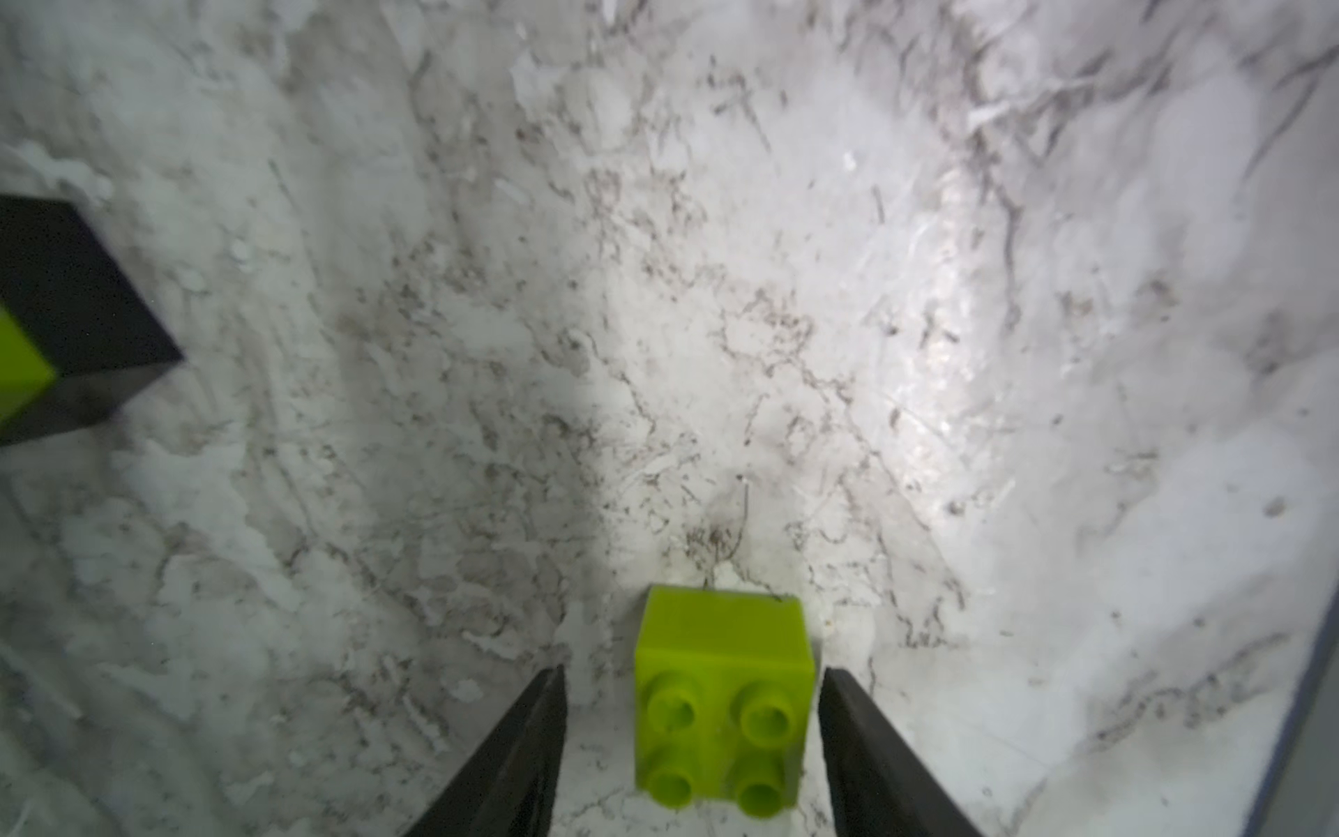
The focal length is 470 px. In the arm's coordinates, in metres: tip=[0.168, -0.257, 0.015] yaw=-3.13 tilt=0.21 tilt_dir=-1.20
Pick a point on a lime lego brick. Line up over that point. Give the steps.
Lime lego brick: pixel (722, 678)
Where the gripper would land: (684, 691)
Gap right in the picture ~ 0.007 m
Gap up in the picture ~ 0.013 m
Picture right, in the arm's axes = (cos(yaw), sin(yaw)) = (cos(-3.13), sin(-3.13)) = (-1.000, -0.012)
Picture up, in the arm's axes = (-sin(yaw), cos(yaw)) = (0.012, -1.000)
Move = gap right * picture right + gap up * picture up = 0.007 * (-1.000, -0.012) + 0.013 * (0.012, -1.000) = (-0.007, -0.013) m
Goal = tip + move = (0.168, -0.257) + (-0.007, -0.013) = (0.161, -0.270) m
Length of the move = sqrt((-0.007)**2 + (-0.013)**2) = 0.015 m
Lined up already (within 0.02 m)? 0.015 < 0.02, so yes
